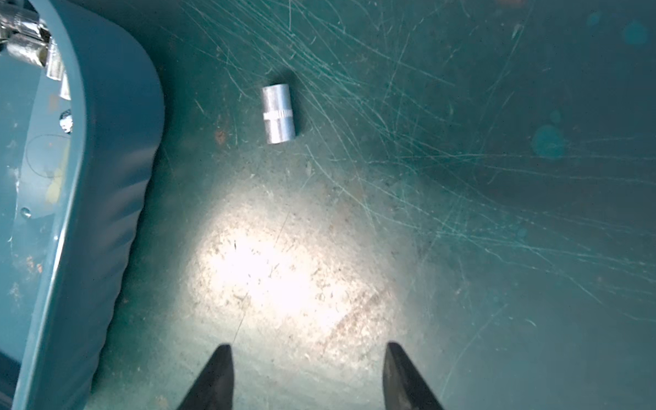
> Based on this photo, what's the distance between point column 434, row 144 and the loose socket near column 278, row 121 (millimetres)? Digits only.
66
> Can you measure point column 378, row 359 to point column 80, row 48 (millimetres)? Digits only.
168
> For this image, is the camera closer to point column 80, row 48 or not, when compared with point column 527, row 29? True or false?
True.
